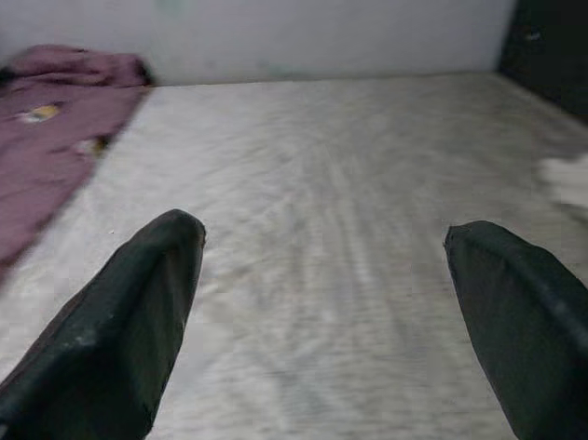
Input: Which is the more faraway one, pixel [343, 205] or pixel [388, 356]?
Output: pixel [343, 205]
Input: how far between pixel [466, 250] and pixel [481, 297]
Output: 0.5 inches
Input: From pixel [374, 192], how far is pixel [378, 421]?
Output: 18.7 inches
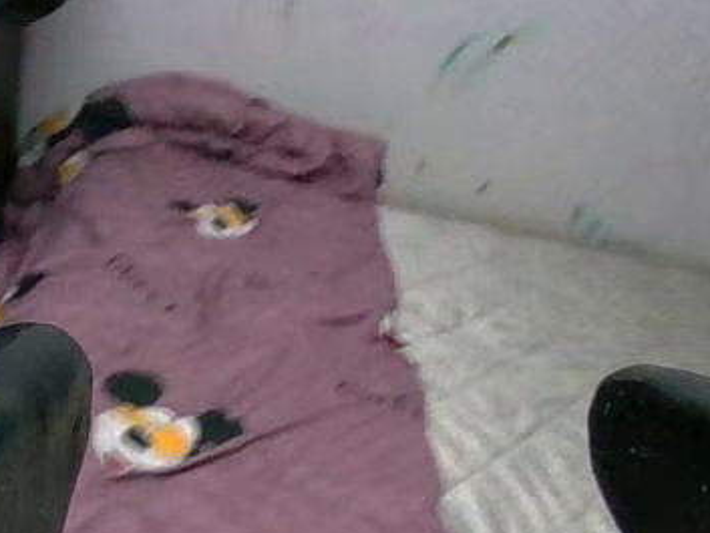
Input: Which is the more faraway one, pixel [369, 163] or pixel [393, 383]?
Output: pixel [369, 163]
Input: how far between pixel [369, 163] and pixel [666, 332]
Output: 20.8 inches
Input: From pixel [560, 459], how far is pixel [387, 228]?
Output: 22.9 inches
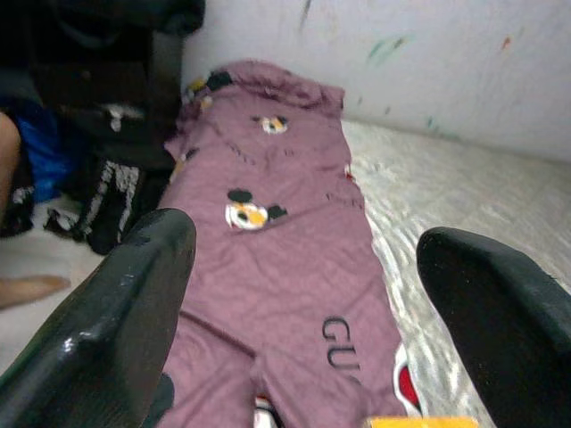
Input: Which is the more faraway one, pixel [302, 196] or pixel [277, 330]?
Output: pixel [302, 196]
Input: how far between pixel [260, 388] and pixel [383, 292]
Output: 12.1 inches
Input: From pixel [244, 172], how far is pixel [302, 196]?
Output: 6.1 inches
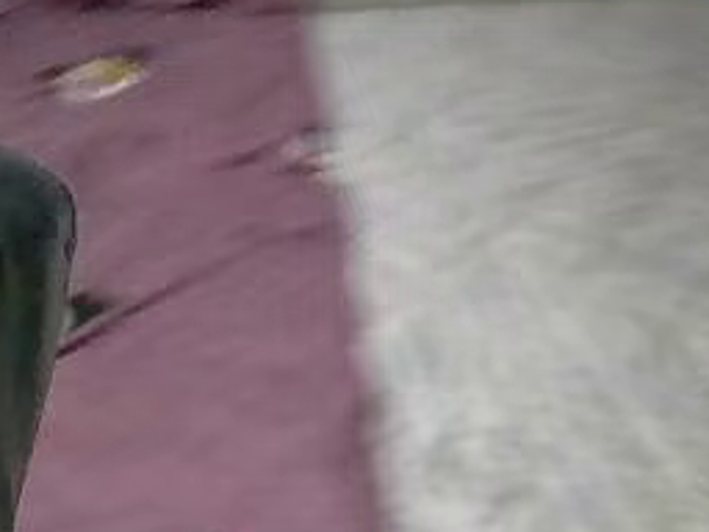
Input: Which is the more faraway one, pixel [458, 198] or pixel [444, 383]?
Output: pixel [458, 198]
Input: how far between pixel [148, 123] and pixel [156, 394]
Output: 17.4 inches
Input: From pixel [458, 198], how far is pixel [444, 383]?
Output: 11.2 inches
